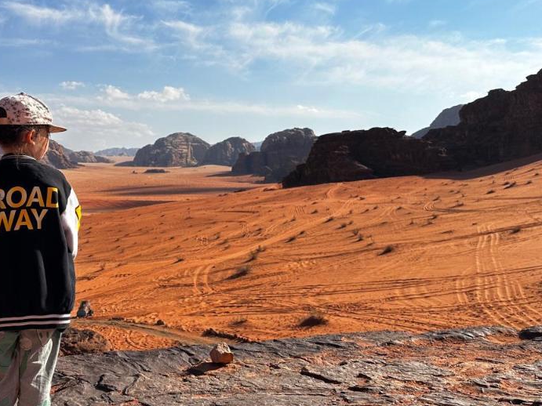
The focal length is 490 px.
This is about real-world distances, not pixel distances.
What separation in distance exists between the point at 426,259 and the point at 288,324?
5479mm

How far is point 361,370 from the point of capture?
4918mm

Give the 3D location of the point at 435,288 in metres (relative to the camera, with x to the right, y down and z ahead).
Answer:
(3.14, 1.61, 10.55)

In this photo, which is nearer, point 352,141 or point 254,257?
point 254,257

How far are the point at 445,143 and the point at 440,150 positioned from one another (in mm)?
2778

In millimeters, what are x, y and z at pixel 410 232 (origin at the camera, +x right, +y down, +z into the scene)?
(4168, 832, 16188)

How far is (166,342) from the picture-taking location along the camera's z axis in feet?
23.7

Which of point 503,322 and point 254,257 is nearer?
point 503,322

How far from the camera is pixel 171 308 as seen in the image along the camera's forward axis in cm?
985

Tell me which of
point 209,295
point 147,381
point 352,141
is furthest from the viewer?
point 352,141

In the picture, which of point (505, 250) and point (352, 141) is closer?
point (505, 250)

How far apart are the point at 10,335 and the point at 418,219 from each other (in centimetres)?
1699

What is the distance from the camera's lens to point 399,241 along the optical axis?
49.5ft

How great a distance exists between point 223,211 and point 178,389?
21.4 metres

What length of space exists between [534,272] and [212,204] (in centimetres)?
2005

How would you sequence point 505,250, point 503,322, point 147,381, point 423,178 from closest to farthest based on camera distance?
point 147,381 → point 503,322 → point 505,250 → point 423,178

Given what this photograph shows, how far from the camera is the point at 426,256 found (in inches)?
517

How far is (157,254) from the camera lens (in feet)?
52.9

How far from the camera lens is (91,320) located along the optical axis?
865 cm

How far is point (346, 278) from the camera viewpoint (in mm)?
11664

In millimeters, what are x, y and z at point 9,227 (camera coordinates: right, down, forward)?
(-1345, 134, 2412)

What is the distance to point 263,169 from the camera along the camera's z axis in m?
77.5

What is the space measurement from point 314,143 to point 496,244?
2677 centimetres
